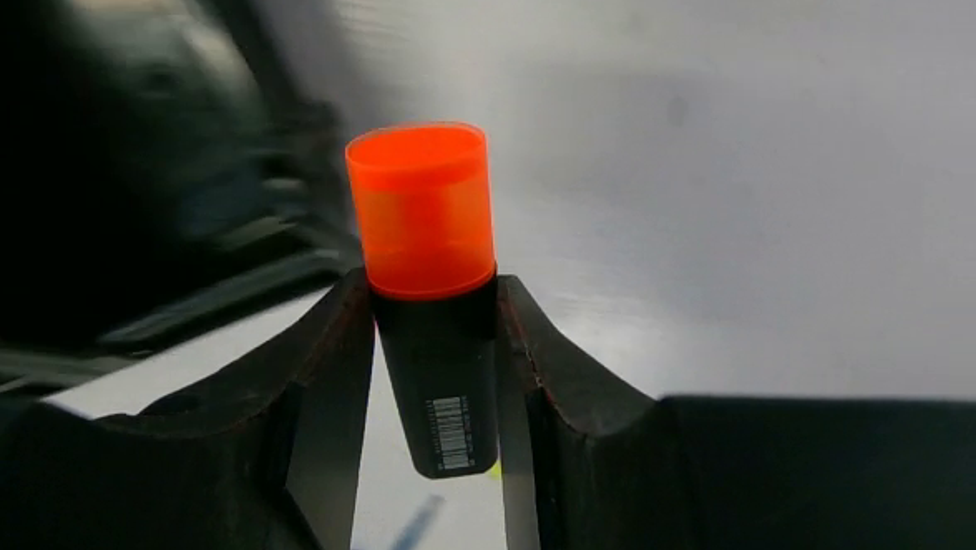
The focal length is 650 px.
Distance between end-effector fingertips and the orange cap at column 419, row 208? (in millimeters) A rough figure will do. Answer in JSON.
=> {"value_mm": 32}
